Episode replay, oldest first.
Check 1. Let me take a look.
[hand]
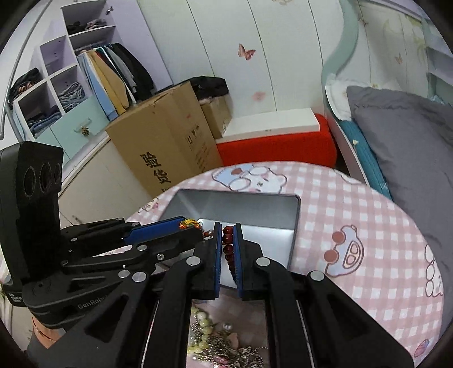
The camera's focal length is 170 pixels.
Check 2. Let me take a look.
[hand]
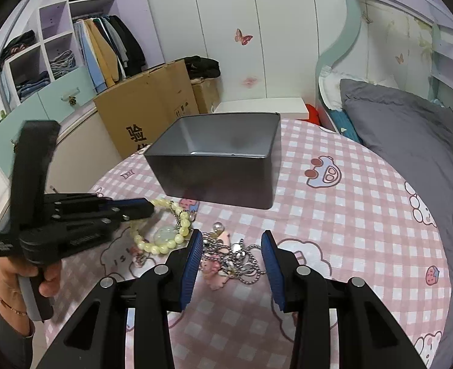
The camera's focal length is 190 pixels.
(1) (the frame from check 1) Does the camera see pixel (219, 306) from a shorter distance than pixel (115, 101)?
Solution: Yes.
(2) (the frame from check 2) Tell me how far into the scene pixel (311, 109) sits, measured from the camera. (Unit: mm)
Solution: 1164
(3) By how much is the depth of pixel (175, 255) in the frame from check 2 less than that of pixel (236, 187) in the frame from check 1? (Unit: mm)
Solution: 181
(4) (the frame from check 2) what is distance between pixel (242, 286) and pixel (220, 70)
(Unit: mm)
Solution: 1396
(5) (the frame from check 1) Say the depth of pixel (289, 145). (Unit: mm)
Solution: 987
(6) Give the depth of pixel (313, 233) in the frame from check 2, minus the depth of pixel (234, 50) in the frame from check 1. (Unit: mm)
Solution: -772
